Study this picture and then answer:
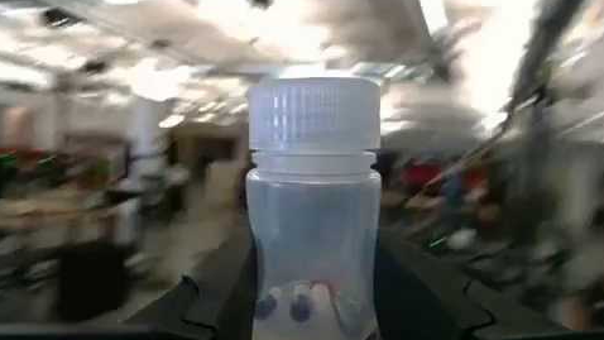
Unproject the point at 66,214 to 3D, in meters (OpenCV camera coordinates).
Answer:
(-1.911, 0.358, 3.202)

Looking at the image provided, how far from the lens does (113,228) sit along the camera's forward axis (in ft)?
12.545

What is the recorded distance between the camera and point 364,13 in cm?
343.2

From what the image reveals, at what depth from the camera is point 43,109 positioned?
4.376 meters

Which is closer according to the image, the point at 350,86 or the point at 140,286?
the point at 350,86

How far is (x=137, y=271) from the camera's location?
4045 mm

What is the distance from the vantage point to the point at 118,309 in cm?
333.8

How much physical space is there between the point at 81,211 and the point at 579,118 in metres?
4.434

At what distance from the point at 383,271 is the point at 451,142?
14.899 feet

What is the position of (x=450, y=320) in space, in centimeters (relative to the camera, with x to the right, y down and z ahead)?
(2.3, 2.4, 6.5)

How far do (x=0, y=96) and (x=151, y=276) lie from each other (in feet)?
8.293

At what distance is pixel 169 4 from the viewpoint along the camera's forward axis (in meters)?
3.234

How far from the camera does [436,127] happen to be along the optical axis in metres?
4.388

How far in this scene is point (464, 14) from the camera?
10.836 feet

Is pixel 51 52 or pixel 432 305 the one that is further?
pixel 51 52

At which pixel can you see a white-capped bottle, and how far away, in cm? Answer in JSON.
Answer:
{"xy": [312, 261], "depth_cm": 9.6}

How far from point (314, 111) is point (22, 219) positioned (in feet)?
11.366

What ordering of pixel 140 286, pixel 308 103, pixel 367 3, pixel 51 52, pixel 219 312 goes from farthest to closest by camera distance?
pixel 51 52 → pixel 140 286 → pixel 367 3 → pixel 308 103 → pixel 219 312
